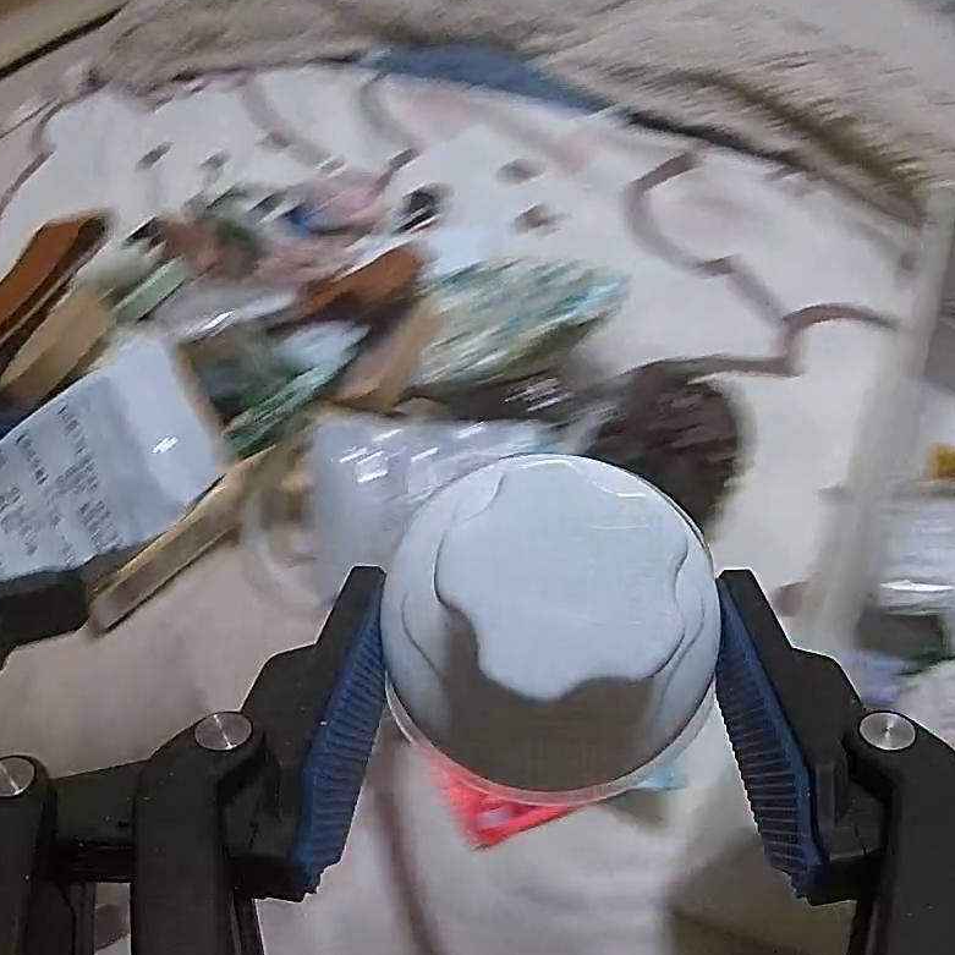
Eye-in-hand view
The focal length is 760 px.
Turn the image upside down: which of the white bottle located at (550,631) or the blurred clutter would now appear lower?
the blurred clutter

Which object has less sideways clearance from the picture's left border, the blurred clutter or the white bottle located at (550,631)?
the blurred clutter

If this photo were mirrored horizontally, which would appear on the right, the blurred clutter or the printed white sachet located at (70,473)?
the printed white sachet

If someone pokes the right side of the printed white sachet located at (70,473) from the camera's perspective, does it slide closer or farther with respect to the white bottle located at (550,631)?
farther

